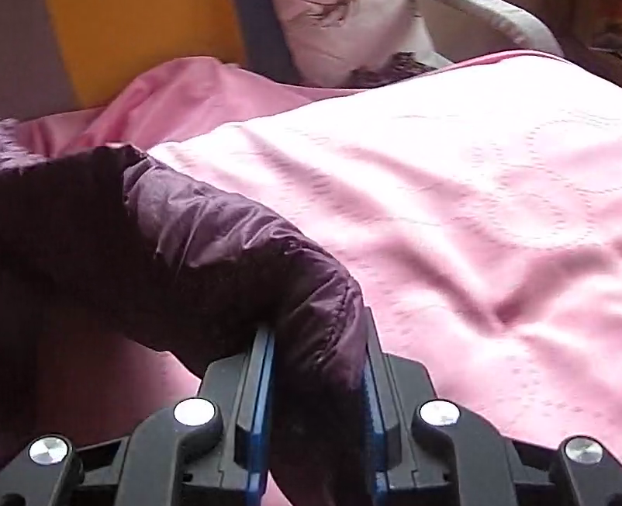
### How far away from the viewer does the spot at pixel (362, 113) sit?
About 45.7 centimetres from the camera.

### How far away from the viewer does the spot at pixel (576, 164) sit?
About 35.3 centimetres from the camera.

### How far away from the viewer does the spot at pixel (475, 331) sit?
About 27.2 centimetres from the camera.

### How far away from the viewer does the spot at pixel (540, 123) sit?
About 40.3 centimetres from the camera.

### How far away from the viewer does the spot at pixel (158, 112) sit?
About 83.6 centimetres from the camera.

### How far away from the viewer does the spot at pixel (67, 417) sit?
About 22.3 centimetres from the camera.

